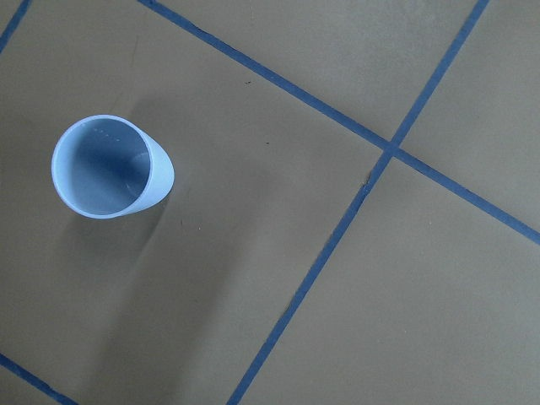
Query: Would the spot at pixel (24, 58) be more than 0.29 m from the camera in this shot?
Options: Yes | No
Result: Yes
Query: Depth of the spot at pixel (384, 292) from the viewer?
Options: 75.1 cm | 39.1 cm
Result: 39.1 cm
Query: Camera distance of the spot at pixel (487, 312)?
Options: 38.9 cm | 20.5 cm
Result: 38.9 cm
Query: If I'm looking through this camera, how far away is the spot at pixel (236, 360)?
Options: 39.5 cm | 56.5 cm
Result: 39.5 cm
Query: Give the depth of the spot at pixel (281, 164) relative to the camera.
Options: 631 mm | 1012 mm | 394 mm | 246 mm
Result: 394 mm
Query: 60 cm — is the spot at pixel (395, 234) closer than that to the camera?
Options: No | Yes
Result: Yes
